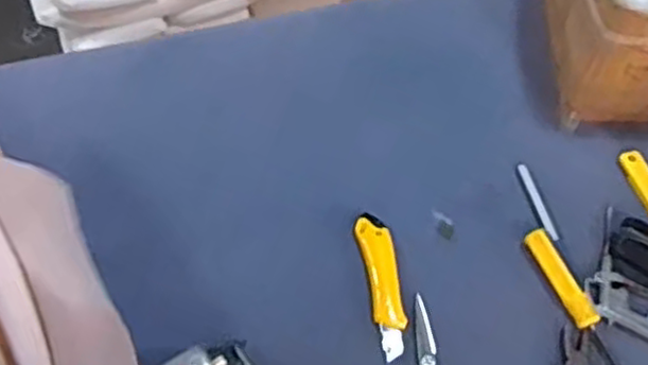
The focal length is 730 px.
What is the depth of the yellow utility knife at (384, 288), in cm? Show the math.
Edge pixels: (367, 213), (398, 358)
True size parallel to the image plane: about 16.5 cm
Apparent size = sqrt((398 - 367)^2 + (358 - 213)^2) = 148 px
Distance = focal length * true size / apparent size = 730 * 16.5 / 148 = 81.4 cm
